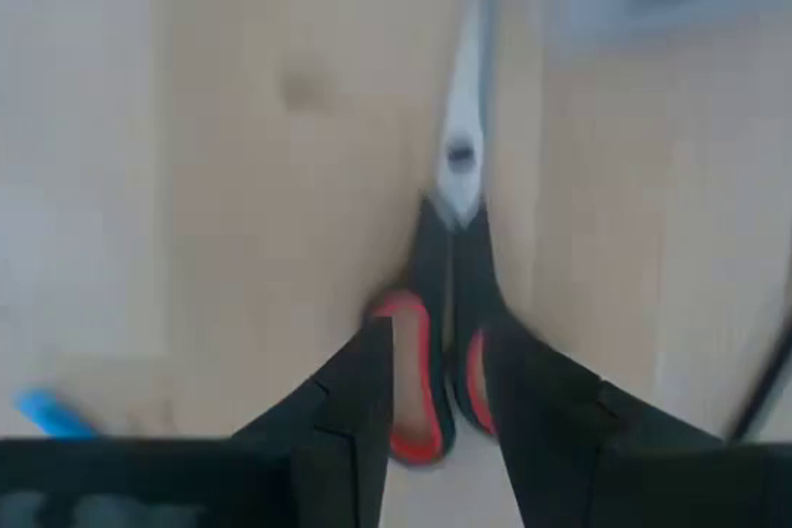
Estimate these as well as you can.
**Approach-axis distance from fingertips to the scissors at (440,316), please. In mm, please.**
64 millimeters

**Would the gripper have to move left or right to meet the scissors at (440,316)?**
right

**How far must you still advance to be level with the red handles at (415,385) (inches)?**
2 inches

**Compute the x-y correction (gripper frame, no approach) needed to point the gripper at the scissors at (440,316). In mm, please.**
right 10 millimeters, then down 24 millimeters

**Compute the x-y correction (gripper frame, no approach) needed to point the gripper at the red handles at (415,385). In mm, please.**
right 1 millimeter; down 50 millimeters

